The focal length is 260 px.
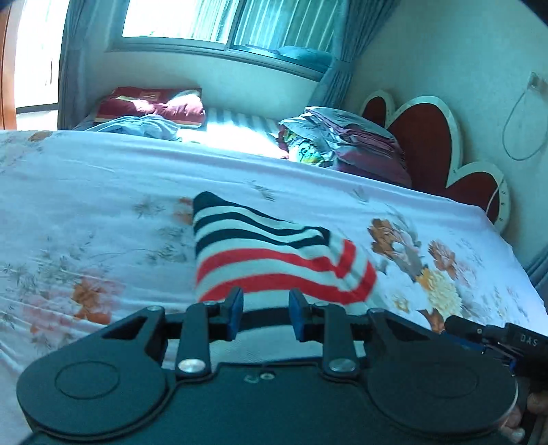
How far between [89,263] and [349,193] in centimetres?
49.6

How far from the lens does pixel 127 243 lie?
0.913 ft

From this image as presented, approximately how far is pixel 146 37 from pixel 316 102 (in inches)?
53.25

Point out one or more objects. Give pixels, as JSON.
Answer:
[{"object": "striped garment", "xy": [270, 250]}]

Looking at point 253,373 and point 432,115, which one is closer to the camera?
point 253,373

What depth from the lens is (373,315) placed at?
0.294ft

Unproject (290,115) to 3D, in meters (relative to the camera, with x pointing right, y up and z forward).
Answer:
(0.168, 0.904, 1.824)

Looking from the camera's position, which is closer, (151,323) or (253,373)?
(253,373)

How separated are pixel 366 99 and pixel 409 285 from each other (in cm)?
187.7

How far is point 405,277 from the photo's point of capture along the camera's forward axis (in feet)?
1.253

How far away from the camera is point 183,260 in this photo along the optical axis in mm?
292

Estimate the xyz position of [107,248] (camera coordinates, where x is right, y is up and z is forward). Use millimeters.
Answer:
(-193, -19, 261)

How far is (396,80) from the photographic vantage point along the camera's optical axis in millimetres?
1512

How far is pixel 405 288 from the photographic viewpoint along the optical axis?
0.363 meters

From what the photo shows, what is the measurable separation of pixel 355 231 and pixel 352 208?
7.2 centimetres

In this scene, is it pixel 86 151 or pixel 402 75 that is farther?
pixel 402 75

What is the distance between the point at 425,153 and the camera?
122.1 cm

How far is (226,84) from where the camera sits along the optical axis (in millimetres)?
1580
